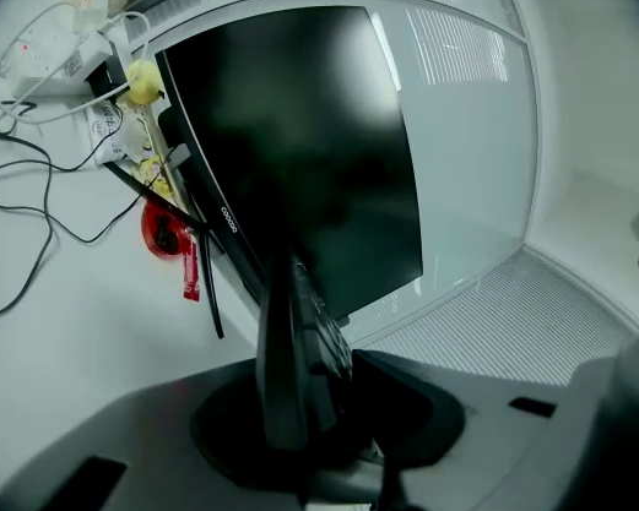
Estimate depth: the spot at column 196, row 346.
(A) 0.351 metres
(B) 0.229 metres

B

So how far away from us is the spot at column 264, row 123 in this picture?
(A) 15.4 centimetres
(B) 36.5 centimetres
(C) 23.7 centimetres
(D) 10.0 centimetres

C

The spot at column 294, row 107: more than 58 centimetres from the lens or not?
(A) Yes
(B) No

B

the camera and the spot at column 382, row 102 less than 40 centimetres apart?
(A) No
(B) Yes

B

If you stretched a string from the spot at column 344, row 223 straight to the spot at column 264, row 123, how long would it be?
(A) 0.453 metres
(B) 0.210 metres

B

